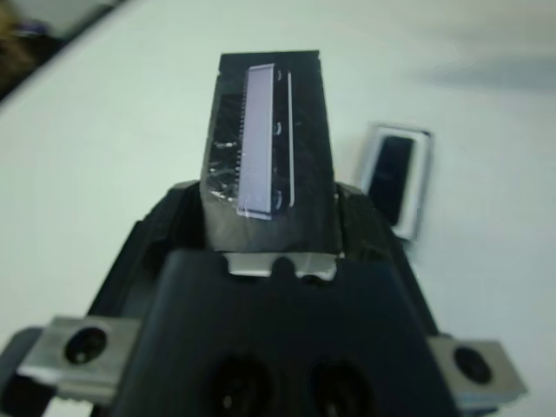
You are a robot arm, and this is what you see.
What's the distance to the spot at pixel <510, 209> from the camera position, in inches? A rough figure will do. About 8 in.
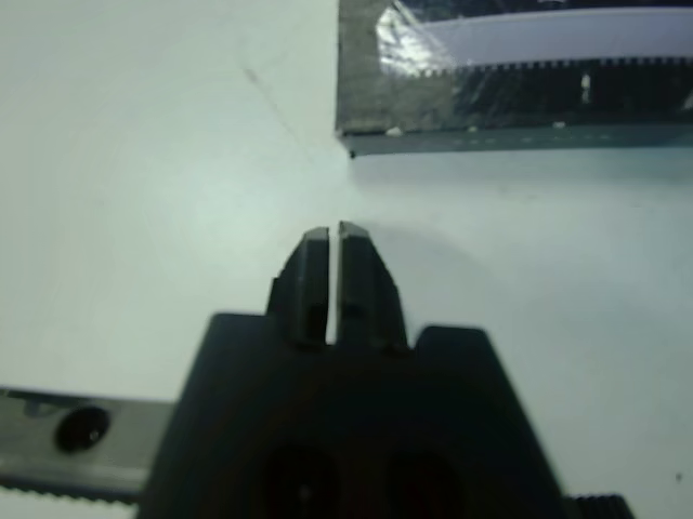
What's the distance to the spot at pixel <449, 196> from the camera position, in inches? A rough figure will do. About 5 in.
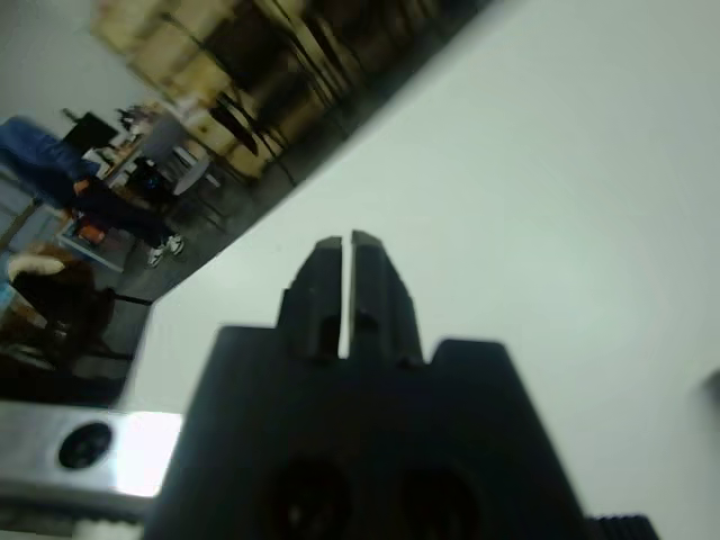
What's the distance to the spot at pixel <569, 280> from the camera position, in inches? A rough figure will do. About 9 in.
